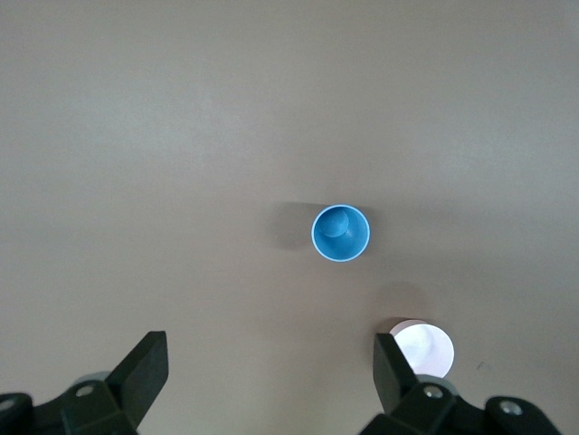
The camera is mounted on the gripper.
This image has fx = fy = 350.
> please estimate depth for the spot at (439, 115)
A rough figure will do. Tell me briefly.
0.58 m from the camera.
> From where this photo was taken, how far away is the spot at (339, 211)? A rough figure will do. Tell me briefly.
Roughly 0.61 m from the viewpoint.
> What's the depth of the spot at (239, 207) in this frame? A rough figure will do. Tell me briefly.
Approximately 0.61 m.
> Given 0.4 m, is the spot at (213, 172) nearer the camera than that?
nope
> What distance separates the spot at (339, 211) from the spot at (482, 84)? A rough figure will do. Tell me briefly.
About 0.32 m.
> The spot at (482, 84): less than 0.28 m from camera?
nope
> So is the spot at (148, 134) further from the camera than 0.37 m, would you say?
yep
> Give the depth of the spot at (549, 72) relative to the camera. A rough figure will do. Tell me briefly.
About 0.57 m.
